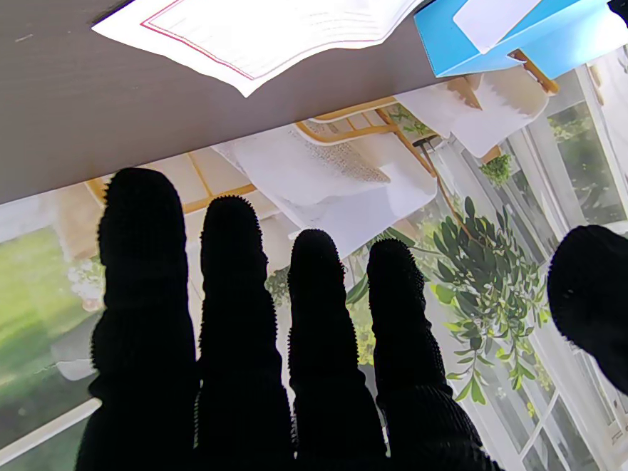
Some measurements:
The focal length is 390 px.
Q1. What depth does the camera see the white label near <500, 8> at?
A: 29.8 cm
B: 20.1 cm
C: 13.6 cm
D: 44.0 cm
A1. A

Q2. Which sits in front relative to the camera, pixel <458, 270> or pixel <589, 147>?
A: pixel <458, 270>
B: pixel <589, 147>
A2. A

Q3. Pixel <438, 328> and pixel <166, 72>: which is further from the camera?
A: pixel <166, 72>
B: pixel <438, 328>
A3. B

Q4. checking depth order, pixel <532, 392> or pixel <120, 25> nearer the camera?
A: pixel <532, 392>
B: pixel <120, 25>
A4. B

Q5. Find the distance between pixel <257, 110> and the camera.
A: 23.4 cm
B: 43.8 cm
A5. B

Q6. If I drew a straight line from pixel <438, 328> to the white label near <500, 8>, how long would it be?
A: 43.2 cm
B: 77.7 cm
A6. A

